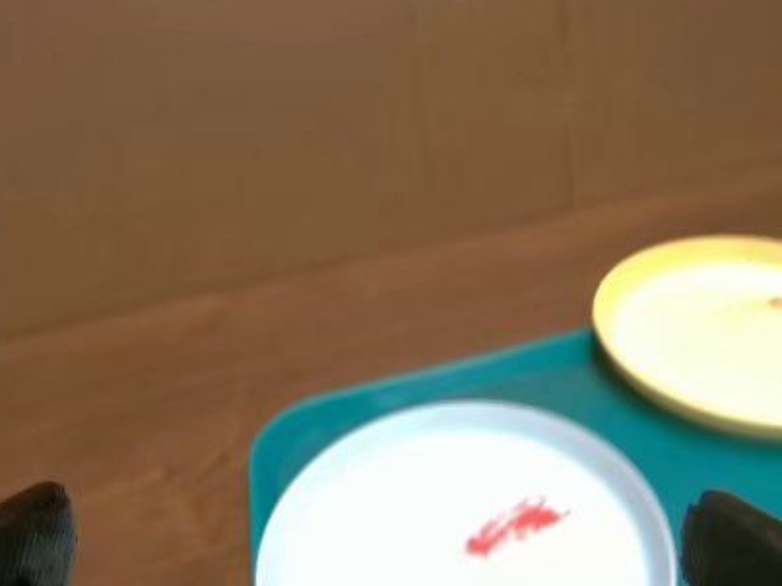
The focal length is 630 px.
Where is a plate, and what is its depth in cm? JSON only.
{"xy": [466, 526], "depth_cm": 31.4}
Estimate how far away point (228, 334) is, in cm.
54.3
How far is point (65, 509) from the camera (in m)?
0.093
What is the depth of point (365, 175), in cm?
61.3
